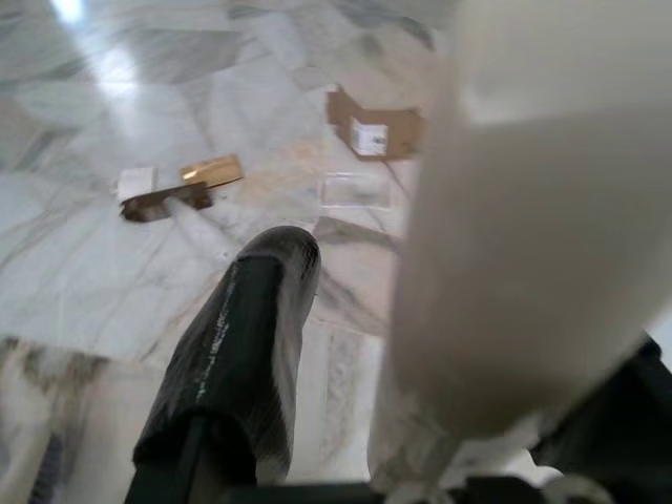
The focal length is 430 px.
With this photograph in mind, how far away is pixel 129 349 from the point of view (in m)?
0.810

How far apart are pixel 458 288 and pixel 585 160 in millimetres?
29

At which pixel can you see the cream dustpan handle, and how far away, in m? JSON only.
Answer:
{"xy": [524, 232], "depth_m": 0.064}

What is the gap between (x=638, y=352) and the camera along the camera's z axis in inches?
2.87

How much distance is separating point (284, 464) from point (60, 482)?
83.5 cm

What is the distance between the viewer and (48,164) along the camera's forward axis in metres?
1.074

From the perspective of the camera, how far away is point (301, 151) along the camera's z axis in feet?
3.535

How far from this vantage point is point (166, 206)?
94.4cm

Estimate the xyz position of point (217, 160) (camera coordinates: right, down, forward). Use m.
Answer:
(-0.289, -0.212, 1.045)

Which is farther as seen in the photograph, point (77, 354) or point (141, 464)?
point (77, 354)

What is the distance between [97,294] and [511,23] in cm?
96.4

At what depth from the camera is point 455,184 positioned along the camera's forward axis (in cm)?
7.0

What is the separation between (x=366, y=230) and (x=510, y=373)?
86.5cm

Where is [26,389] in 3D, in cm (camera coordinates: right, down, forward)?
(-56.6, 26.1, 77.9)

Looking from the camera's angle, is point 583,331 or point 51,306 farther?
point 51,306

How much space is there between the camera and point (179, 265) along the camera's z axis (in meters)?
0.901

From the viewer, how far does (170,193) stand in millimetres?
951

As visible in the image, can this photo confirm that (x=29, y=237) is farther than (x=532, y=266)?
Yes
